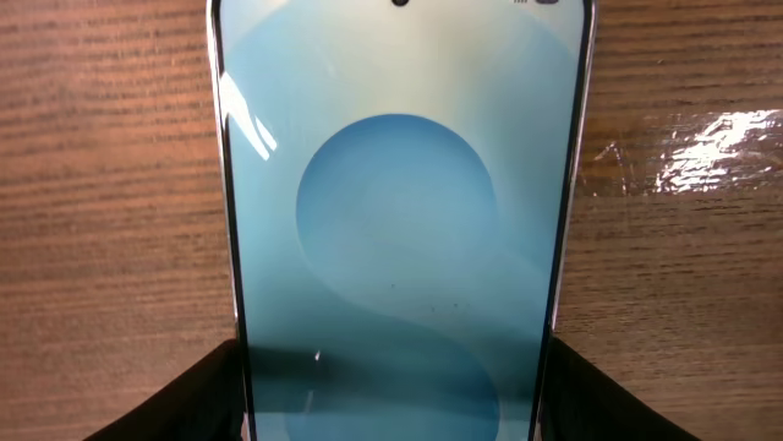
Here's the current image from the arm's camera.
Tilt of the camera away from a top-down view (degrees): 15
